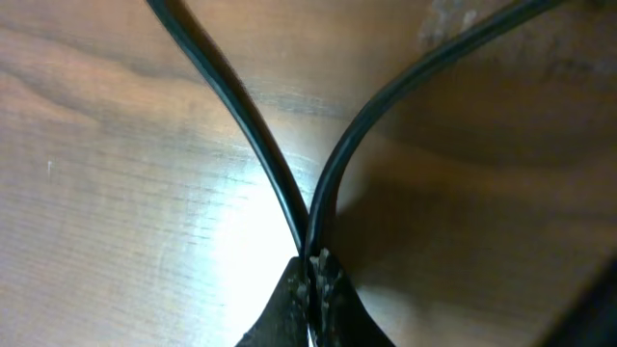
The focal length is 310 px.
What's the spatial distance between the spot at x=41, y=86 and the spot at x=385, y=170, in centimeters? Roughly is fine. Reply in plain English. The straight-line distance between the spot at x=41, y=86 and the spot at x=385, y=170 is 12 centimeters.
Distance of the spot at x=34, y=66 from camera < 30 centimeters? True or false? True
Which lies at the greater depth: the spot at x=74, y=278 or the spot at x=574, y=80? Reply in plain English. Of the pair the spot at x=74, y=278 and the spot at x=574, y=80, the one farther out is the spot at x=74, y=278.
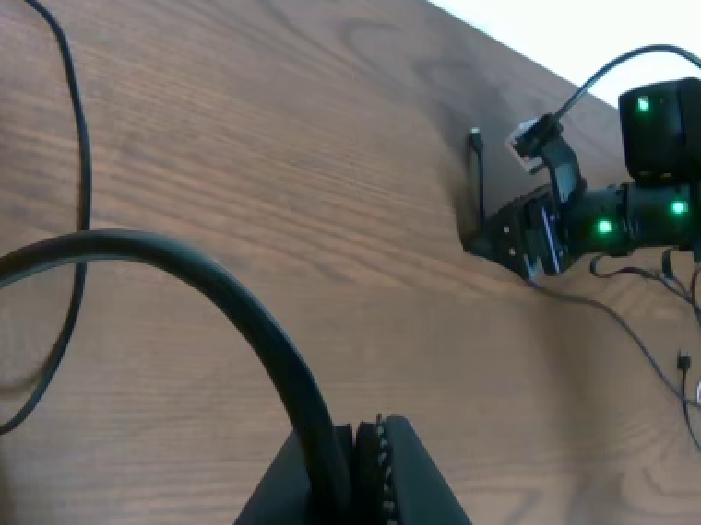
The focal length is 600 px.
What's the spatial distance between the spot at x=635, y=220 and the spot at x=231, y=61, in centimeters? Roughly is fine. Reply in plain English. The straight-line distance between the spot at x=635, y=220 and the spot at x=231, y=61 is 34 centimeters.
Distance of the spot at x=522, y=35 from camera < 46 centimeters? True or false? False
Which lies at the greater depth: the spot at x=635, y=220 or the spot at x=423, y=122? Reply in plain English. Of the pair the spot at x=635, y=220 and the spot at x=423, y=122, the one farther out is the spot at x=423, y=122.
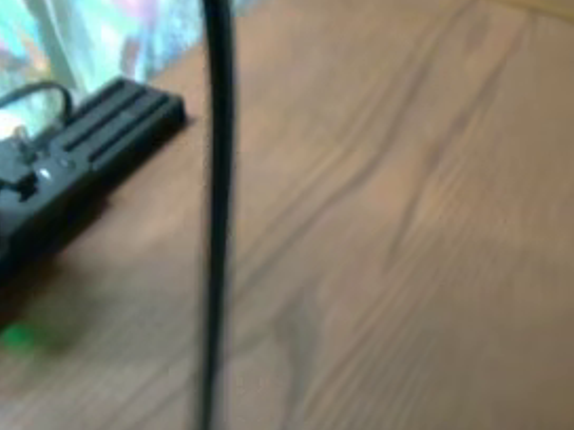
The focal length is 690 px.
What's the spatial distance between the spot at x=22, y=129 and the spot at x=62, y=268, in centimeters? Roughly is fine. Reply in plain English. The straight-line distance between the spot at x=22, y=129 and the spot at x=62, y=268 is 13 centimeters.
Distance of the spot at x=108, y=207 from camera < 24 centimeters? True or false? False
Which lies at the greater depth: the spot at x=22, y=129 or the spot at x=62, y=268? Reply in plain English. Of the pair the spot at x=22, y=129 and the spot at x=62, y=268, the one farther out is the spot at x=22, y=129.
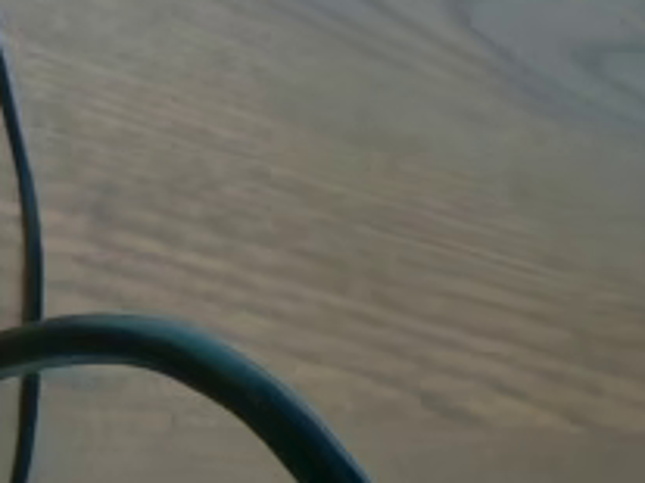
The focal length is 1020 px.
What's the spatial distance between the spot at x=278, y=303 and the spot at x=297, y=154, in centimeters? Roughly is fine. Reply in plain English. The straight-line distance between the spot at x=278, y=303 and the spot at x=297, y=154 is 8 centimeters.
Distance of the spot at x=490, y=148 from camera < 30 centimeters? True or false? False
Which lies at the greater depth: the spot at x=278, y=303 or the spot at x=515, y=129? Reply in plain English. Of the pair the spot at x=278, y=303 and the spot at x=515, y=129, the one farther out is the spot at x=515, y=129.
